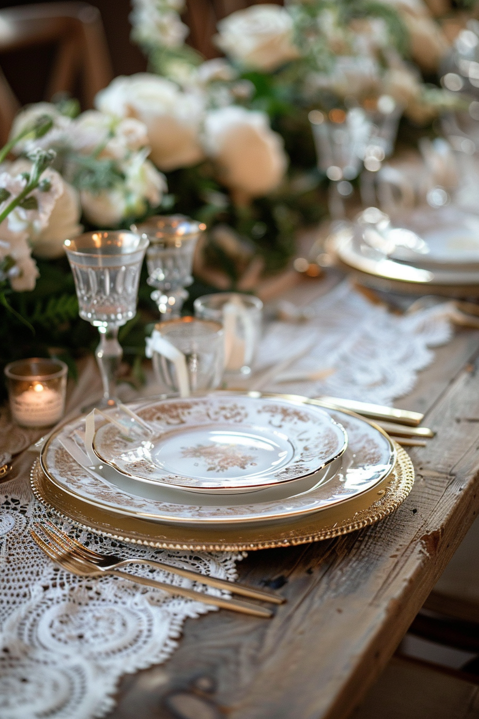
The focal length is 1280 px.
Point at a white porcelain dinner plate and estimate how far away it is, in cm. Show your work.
Pixel: (330, 493)
Edges: (49, 479), (391, 470)
Size in the image = √((391 − 49)² + (479 − 470)²) = 342 px
Real size ≈ 26.7 cm
Depth = focal length × real size / size in the image = 1280 × 26.7 / 342 = 99.9 cm
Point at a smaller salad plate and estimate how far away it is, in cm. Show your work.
Pixel: (226, 444)
Edges: (94, 446), (347, 444)
Size in the image = √((347 − 94)² + (446 − 444)²) = 253 px
Real size ≈ 20.9 cm
Depth = focal length × real size / size in the image = 1280 × 20.9 / 253 = 105.7 cm
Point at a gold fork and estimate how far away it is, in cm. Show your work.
Pixel: (99, 571)
Edges: (35, 541), (269, 616)
Size in the image = √((269 − 35)² + (616 − 541)²) = 246 px
Real size ≈ 18.4 cm
Depth = focal length × real size / size in the image = 1280 × 18.4 / 246 = 95.7 cm
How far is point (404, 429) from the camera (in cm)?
118.4
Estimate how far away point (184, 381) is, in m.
1.19
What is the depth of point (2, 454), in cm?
113.8
